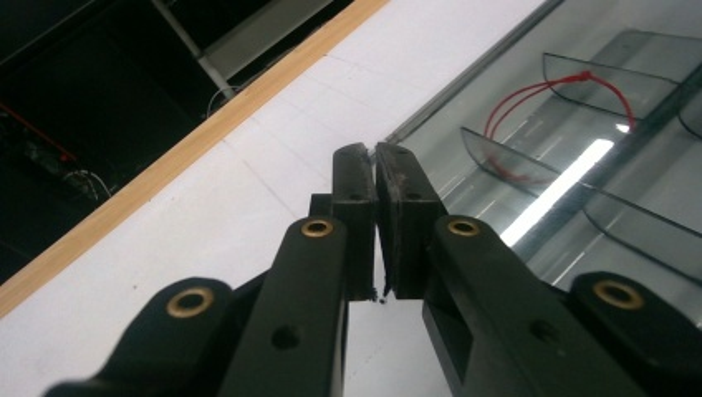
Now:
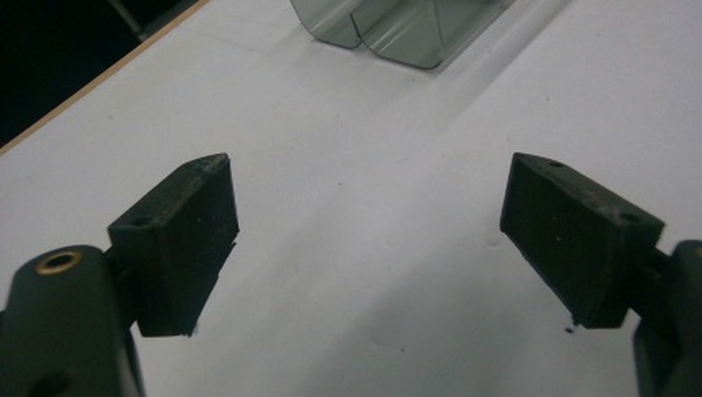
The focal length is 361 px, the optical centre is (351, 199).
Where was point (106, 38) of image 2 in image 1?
[167, 63]
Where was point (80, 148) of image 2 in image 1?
[100, 331]
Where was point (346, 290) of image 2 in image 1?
out of view
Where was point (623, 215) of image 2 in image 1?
on the gripper
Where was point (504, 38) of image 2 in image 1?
out of view
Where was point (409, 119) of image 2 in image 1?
out of view
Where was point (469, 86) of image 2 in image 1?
out of view
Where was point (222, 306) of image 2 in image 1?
out of view
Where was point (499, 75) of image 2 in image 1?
out of view
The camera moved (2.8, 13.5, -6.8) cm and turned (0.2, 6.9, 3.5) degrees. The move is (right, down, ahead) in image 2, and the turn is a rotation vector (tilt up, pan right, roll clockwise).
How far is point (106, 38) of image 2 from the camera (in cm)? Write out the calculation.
In image 1: (167, 63)
Lens distortion: small
Corrected for the turn = (167, 63) rotated by (-0.2, -6.9, -3.5) degrees = (100, 68)
Disparity in y = 68 - 38 = 30 px
Pixels from centre = 68 - 199 = -131 px
Depth = (focal length * move down - pixels from centre * move ahead) / disparity = (361 * 13.5 - (-131) * (-6.8)) / 30 = (4873.5 - 890.8) / 30 = 3982.7 / 30 = 132.8 cm
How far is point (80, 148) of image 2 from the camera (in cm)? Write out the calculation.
In image 1: (100, 331)
Lens distortion: small
Corrected for the turn = (100, 331) rotated by (-0.2, -6.9, -3.5) degrees = (39, 363)
Disparity in y = 363 - 148 = 215 px
Pixels from centre = 363 - 199 = 164 px
Depth = (focal length * move down - pixels from centre * move ahead) / disparity = (361 * 13.5 - 164 * (-6.8)) / 215 = (4873.5 - (-1115.2)) / 215 = 5988.7 / 215 = 27.9 cm
